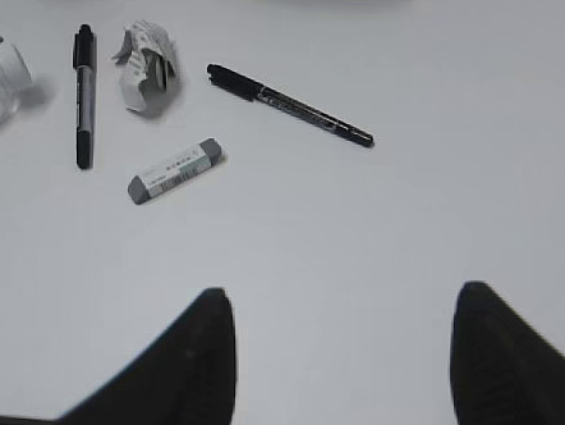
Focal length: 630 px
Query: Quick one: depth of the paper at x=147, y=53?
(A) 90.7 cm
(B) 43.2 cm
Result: B
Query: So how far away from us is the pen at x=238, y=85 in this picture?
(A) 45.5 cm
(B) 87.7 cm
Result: A
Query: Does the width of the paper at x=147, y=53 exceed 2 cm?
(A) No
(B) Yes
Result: B
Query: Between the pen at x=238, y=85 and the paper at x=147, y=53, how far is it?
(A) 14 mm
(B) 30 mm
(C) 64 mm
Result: C
